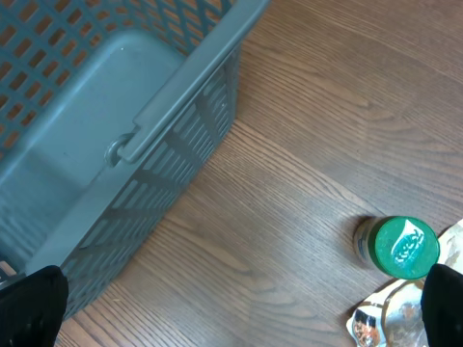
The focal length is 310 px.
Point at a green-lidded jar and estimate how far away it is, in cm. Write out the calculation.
Pixel: (394, 240)
Opposite edges: (396, 216), (396, 277)
Span in pixels = 277 - 216 = 61 px
Actual span ≈ 6.2 cm
Depth = focal length · actual span / span in pixels = 310 · 6.2 / 61 = 31.5 cm
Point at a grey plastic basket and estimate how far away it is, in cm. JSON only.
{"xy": [80, 90], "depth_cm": 44.4}
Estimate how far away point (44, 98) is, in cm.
42.1
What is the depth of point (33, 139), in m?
0.431
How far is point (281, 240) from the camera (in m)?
0.419
